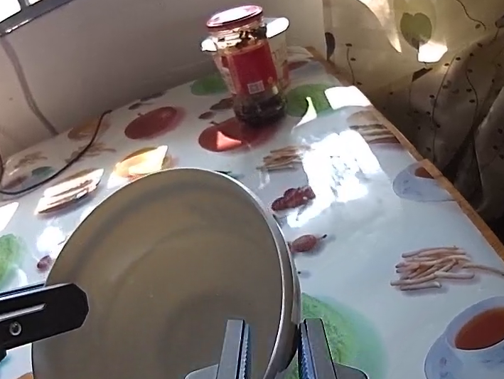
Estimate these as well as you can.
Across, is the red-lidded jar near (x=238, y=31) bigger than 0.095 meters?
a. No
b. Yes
a. No

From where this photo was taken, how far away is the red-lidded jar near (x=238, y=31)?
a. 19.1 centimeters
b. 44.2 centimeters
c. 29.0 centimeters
b. 44.2 centimeters

